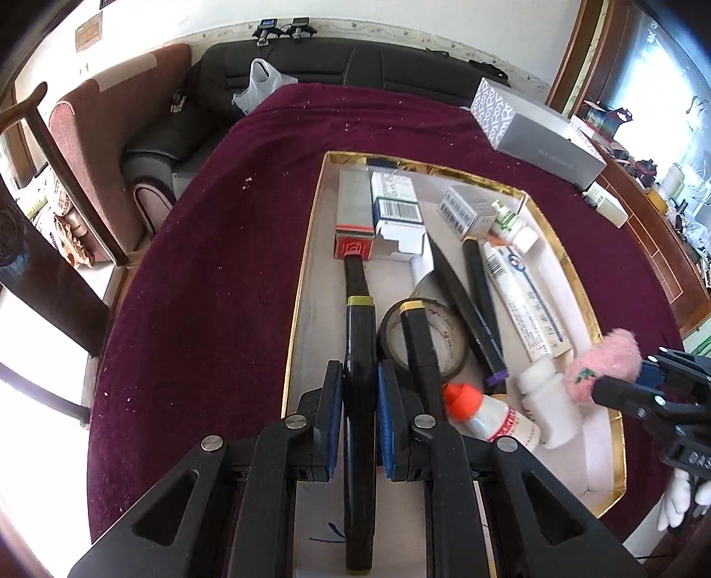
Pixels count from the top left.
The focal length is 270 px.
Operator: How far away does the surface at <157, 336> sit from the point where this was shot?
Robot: 143 mm
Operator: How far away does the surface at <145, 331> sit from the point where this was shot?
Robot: 142 mm
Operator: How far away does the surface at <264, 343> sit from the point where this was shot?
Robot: 159 mm
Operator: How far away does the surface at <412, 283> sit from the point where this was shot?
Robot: 199 mm
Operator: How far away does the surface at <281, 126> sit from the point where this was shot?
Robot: 315 mm
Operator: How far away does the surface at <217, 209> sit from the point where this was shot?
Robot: 210 mm
